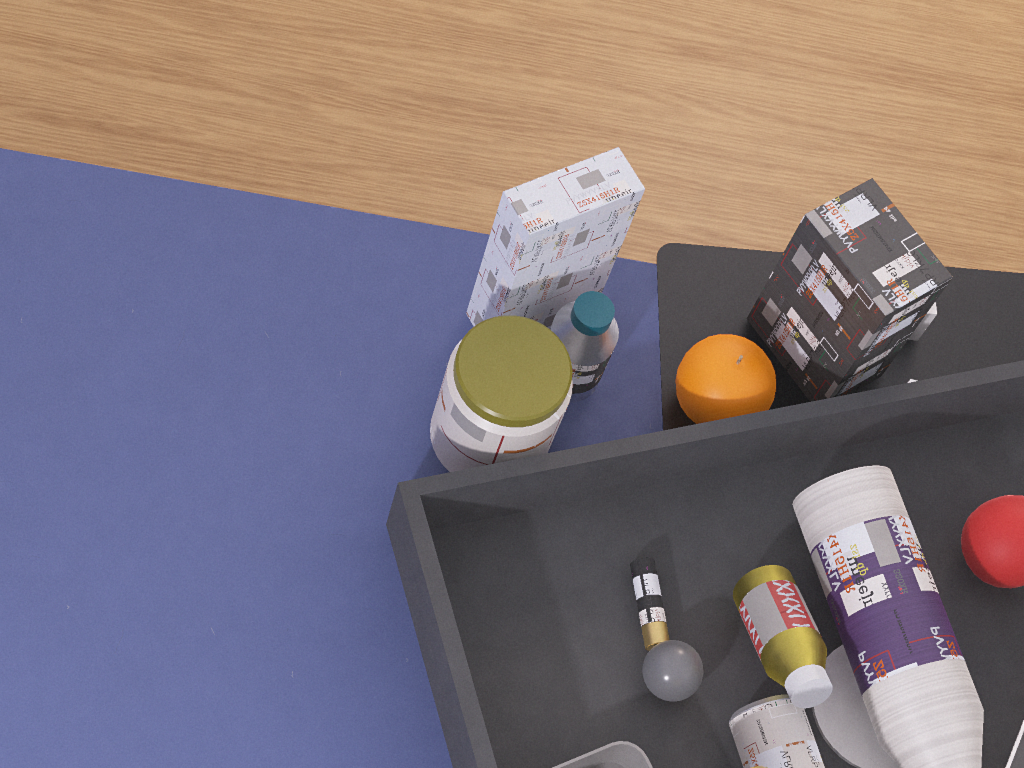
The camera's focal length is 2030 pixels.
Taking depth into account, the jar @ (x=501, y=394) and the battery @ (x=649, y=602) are 19 cm apart.
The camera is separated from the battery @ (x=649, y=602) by 145 cm.
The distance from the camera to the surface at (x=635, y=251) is 237 cm.
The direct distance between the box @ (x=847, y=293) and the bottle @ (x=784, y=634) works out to 25 cm.
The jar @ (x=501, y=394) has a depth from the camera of 140 cm.
